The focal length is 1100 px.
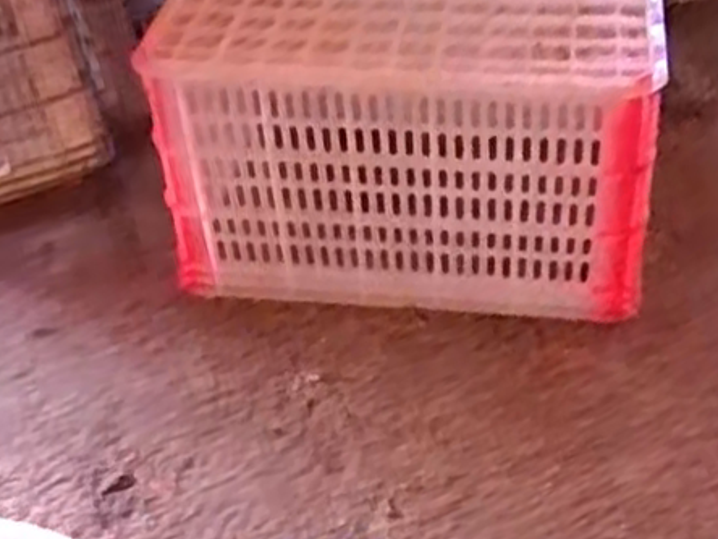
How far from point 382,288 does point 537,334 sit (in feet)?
0.568

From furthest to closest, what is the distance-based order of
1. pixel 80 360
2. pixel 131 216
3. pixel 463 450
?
1. pixel 131 216
2. pixel 80 360
3. pixel 463 450

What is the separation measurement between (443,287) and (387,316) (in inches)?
2.66

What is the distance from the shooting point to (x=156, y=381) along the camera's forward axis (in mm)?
1128

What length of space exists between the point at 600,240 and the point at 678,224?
8.84 inches

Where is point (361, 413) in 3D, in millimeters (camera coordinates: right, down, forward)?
(3, 141, 1081)

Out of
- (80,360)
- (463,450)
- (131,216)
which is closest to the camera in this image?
(463,450)

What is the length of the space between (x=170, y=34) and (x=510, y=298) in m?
0.442

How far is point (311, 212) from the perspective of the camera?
1.133 metres

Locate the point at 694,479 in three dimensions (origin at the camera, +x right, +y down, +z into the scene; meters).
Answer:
(0.306, 0.192, 0.995)

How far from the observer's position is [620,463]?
1.017 metres

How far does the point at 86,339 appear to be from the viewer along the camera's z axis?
1175 mm

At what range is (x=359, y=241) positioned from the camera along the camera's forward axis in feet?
3.750

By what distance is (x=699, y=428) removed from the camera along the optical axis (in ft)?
3.422

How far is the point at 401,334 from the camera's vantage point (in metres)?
1.153

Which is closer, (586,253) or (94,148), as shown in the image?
(586,253)

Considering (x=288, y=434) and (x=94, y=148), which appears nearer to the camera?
(x=288, y=434)

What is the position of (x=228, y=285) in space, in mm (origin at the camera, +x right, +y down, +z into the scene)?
(-143, 18, 1218)

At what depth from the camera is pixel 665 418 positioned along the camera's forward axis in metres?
1.055

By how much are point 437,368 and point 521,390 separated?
0.088 meters

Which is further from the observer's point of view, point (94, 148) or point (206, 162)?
point (94, 148)

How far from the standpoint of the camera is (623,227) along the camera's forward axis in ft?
3.562

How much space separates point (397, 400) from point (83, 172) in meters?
0.534
